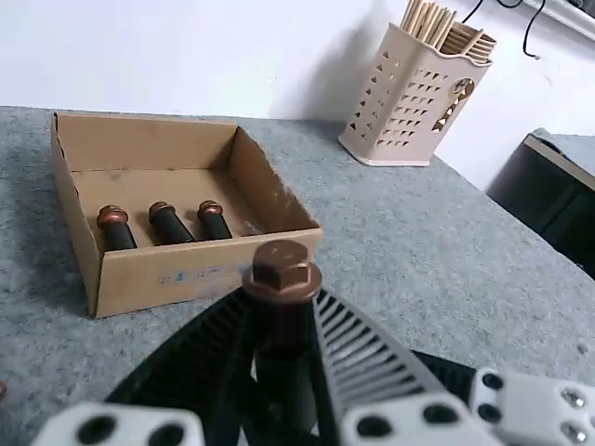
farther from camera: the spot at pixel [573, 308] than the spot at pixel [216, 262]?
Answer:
yes
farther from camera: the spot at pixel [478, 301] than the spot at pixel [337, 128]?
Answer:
no
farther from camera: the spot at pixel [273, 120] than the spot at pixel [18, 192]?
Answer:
yes
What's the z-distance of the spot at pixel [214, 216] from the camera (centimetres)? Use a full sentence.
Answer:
The camera's distance to the spot at pixel [214, 216] comes out to 33.7 centimeters.
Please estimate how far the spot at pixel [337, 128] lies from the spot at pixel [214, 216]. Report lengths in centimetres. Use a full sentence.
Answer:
The direct distance between the spot at pixel [337, 128] and the spot at pixel [214, 216] works out to 36.9 centimeters.
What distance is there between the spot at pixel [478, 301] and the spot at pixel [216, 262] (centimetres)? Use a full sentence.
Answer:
The spot at pixel [478, 301] and the spot at pixel [216, 262] sit about 27.3 centimeters from each other.
